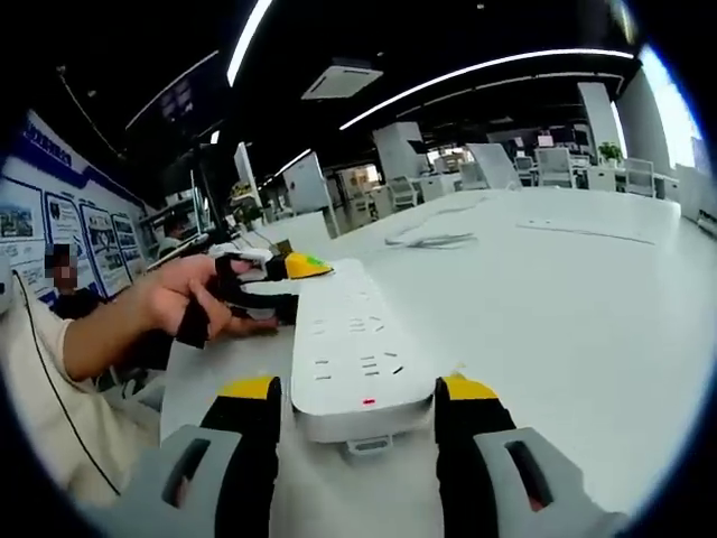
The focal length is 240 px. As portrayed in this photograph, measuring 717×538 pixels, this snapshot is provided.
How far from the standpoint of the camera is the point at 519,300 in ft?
0.600

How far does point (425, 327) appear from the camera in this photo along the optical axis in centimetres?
19.5

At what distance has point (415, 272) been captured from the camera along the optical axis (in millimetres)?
313

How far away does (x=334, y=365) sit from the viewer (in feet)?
0.373

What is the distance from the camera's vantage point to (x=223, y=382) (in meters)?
0.178

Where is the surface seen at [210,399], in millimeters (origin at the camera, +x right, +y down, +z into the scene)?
(-131, 112, 157)

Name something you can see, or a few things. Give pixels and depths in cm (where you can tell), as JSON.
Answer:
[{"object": "cable", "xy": [431, 238]}, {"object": "white table", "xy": [560, 303], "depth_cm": 15.4}, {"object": "white power strip", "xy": [356, 336], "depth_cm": 13.7}]

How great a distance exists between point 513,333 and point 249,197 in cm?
347.1

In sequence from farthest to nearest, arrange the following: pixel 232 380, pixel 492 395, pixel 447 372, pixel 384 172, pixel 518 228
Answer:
pixel 384 172, pixel 518 228, pixel 232 380, pixel 447 372, pixel 492 395

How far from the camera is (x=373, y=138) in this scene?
18.160 feet

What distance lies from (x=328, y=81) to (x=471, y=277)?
3392 mm

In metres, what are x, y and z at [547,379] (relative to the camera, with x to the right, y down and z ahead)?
(0.116, 0.065, 0.099)

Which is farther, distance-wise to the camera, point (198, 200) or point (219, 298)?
point (198, 200)

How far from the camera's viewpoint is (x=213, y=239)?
0.757m

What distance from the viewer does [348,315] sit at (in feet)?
0.538

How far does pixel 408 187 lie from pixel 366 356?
3.964 m

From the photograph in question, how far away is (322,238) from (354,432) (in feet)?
6.960

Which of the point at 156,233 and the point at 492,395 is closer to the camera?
the point at 492,395
